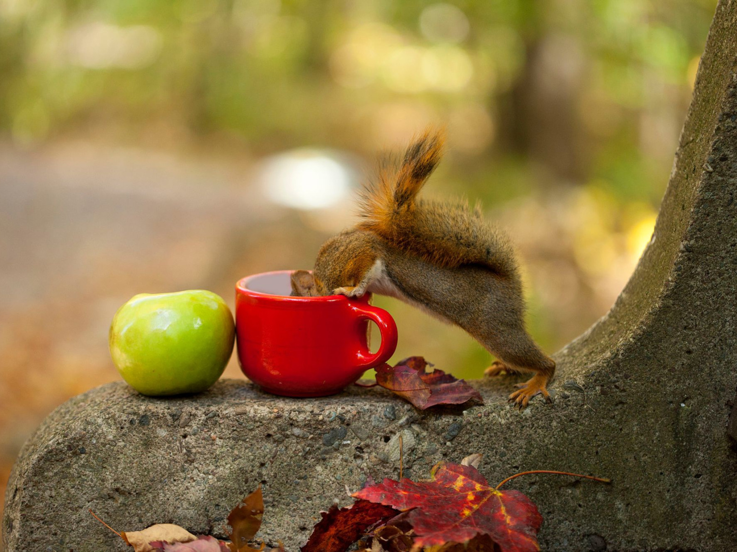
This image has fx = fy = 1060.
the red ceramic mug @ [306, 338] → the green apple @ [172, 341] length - 79 millimeters
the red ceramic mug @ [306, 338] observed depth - 633 millimeters
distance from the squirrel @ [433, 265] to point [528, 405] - 113 millimeters
